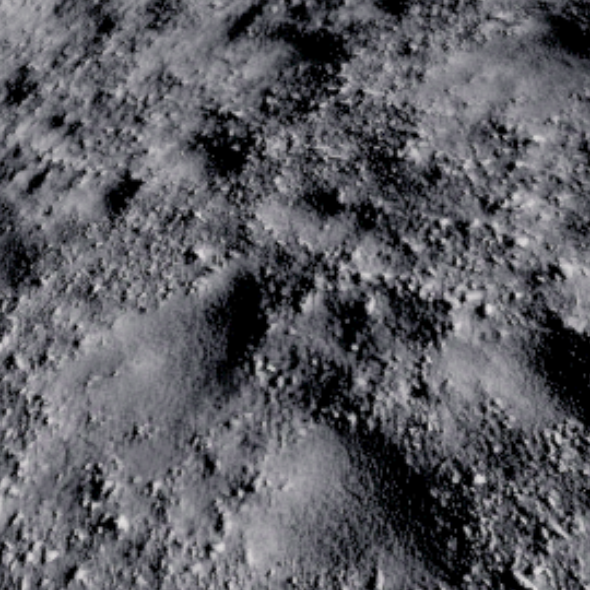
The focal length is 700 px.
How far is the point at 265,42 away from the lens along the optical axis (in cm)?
855

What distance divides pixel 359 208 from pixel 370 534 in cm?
276

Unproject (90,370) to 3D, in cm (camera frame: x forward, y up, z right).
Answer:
(463, -53, -142)

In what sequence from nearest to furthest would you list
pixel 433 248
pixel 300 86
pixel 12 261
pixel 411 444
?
1. pixel 411 444
2. pixel 433 248
3. pixel 12 261
4. pixel 300 86

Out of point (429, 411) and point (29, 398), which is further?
point (29, 398)

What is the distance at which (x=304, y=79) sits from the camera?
7.49m

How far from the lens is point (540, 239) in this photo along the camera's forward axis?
15.8 ft

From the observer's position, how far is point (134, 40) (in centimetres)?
959

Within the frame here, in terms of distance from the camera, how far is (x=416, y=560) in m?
3.26

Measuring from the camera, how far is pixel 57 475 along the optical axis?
13.1 ft

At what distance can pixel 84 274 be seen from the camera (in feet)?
18.2

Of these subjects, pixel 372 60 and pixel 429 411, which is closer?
pixel 429 411

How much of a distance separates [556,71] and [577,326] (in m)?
3.06

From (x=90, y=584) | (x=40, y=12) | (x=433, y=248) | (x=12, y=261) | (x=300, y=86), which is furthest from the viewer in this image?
(x=40, y=12)

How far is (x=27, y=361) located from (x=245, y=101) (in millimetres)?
3846

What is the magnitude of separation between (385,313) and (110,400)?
1833 mm

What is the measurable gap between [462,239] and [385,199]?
77cm

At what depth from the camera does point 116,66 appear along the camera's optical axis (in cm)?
900

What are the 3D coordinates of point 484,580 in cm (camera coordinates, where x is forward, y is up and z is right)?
(316, -124, 78)

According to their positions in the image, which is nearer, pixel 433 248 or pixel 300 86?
pixel 433 248

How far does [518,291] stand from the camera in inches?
177

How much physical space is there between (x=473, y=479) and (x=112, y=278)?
10.3 feet

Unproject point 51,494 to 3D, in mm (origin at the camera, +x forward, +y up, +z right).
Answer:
(3882, -1187, -1442)
